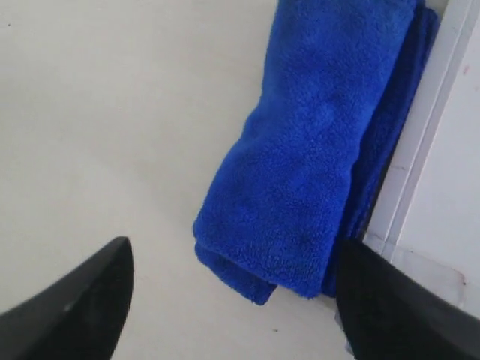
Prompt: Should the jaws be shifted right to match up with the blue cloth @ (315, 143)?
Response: Yes.

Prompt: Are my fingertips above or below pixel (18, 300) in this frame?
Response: Above.

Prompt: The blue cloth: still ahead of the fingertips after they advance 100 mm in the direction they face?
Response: No.

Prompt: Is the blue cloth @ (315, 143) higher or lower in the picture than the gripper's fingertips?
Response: Higher.

